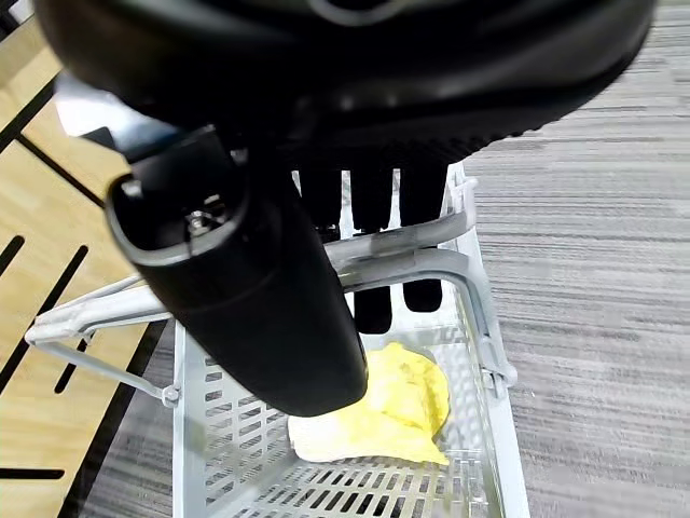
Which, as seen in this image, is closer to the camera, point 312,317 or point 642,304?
point 312,317

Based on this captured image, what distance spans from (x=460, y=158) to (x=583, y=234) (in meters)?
0.769

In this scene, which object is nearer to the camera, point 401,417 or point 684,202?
point 401,417

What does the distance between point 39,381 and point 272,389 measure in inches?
25.79

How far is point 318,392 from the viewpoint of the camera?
0.277 ft

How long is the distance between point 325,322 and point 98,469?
2.768 ft

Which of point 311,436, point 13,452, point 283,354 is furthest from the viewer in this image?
point 13,452

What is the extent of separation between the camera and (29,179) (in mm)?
506

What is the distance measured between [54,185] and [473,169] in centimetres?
88.2

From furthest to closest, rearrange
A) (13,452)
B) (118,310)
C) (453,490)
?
(13,452) → (453,490) → (118,310)

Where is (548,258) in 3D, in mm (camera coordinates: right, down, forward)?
(423, -22, 673)

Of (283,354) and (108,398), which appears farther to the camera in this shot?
(108,398)

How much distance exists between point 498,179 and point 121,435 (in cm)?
103.5

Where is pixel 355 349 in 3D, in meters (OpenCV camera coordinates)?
(0.003, 0.020, 0.083)

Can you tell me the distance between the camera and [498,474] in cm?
17.0

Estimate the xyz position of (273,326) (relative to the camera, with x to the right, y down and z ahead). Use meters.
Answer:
(-0.014, 0.011, 0.064)

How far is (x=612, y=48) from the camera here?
0.048 m

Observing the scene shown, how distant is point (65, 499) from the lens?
554 millimetres

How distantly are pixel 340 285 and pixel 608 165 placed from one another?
0.957m

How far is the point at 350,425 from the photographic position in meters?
0.370

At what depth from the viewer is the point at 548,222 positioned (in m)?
0.718

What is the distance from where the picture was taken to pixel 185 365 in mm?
272

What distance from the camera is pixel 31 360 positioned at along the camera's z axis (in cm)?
50.5
